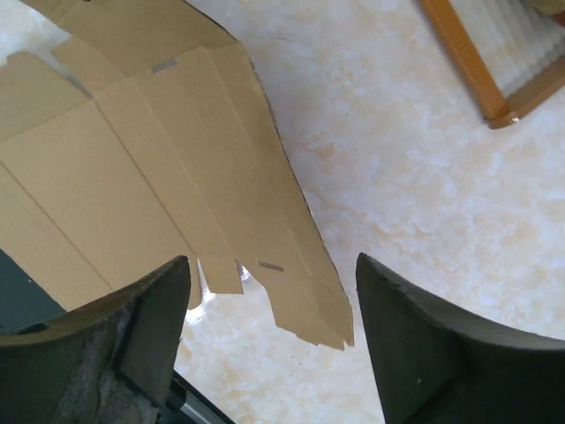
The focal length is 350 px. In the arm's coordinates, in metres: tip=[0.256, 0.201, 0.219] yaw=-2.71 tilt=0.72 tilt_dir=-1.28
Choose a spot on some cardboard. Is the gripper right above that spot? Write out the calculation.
Cardboard: pixel (142, 165)
Where the gripper would land: (250, 202)
Gap right in the picture ≈ -0.100 m
Gap up in the picture ≈ 0.037 m
Picture right, in the arm's axes = (cos(yaw), sin(yaw)) = (cos(-2.71), sin(-2.71)) = (-0.908, -0.418)
Picture up, in the arm's axes = (-sin(yaw), cos(yaw)) = (0.418, -0.908)
Move = gap right × picture right + gap up × picture up = -0.100 × (-0.908, -0.418) + 0.037 × (0.418, -0.908) = (0.106, 0.008) m
New position = tip + move = (0.256, 0.201) + (0.106, 0.008) = (0.362, 0.209) m
Distance to move = √(0.106² + 0.008²) = 0.106 m
Lined up (within 0.02 m)? 0.106 ≥ 0.02, so no
